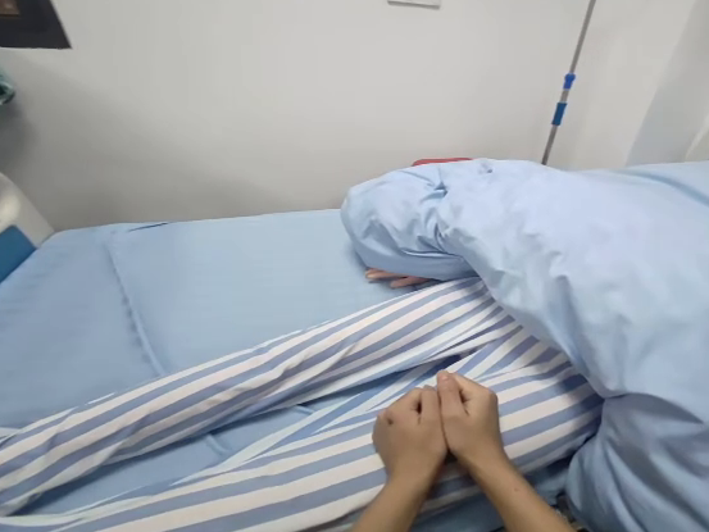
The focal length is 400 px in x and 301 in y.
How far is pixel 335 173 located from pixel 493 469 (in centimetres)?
116.1

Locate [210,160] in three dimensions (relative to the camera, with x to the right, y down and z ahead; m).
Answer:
(-0.446, -0.449, 1.320)

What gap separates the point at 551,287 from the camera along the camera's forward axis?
41.8 centimetres

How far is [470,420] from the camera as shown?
39.8 centimetres

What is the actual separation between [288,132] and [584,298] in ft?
3.790

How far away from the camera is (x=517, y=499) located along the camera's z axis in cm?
35.0

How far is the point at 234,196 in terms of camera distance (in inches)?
54.65

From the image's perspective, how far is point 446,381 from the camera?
0.430m

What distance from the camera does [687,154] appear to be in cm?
124.0

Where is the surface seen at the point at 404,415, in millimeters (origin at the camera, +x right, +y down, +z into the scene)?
(53, 189, 423)

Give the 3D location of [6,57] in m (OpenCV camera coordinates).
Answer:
(-0.983, -0.803, 1.254)

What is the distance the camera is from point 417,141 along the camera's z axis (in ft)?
4.160

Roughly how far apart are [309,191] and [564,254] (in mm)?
1056

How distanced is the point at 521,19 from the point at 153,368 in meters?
1.511

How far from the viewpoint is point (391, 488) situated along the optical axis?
37.6 centimetres

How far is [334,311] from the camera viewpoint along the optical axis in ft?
2.564

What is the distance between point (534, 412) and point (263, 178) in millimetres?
1168

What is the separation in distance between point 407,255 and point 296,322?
0.249 metres
